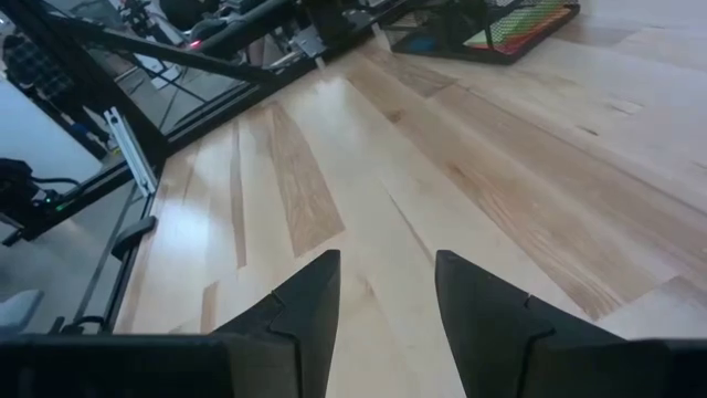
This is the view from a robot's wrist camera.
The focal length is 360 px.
the spot at pixel (616, 331) or the spot at pixel (516, 304) farther away:
The spot at pixel (616, 331).
the spot at pixel (393, 45) camera range:
49.7 cm.
the spot at pixel (681, 232) depth (from camera):
17.4 cm.
line length the spot at pixel (516, 304) to the spot at pixel (393, 45):
49.0 cm.
deeper object, the spot at pixel (82, 152) vs the spot at pixel (660, 70):
The spot at pixel (82, 152).
direct distance the spot at pixel (92, 157)–the spot at pixel (82, 152):
10.0 cm.
depth at the spot at pixel (92, 157):
371.7 cm.
